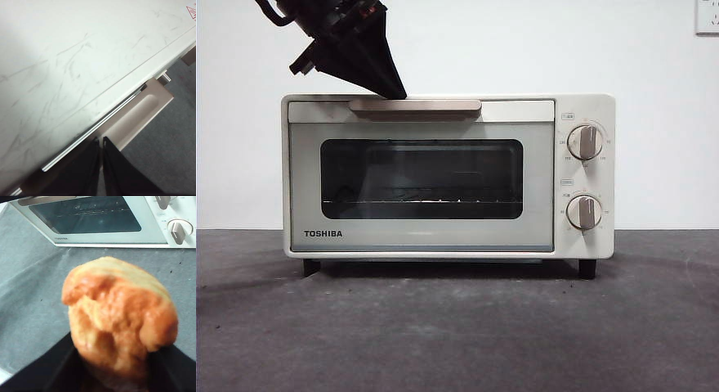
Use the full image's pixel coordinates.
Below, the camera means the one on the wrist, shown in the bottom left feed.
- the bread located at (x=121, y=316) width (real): 1.7 inches.
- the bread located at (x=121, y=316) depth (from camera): 3.1 inches.
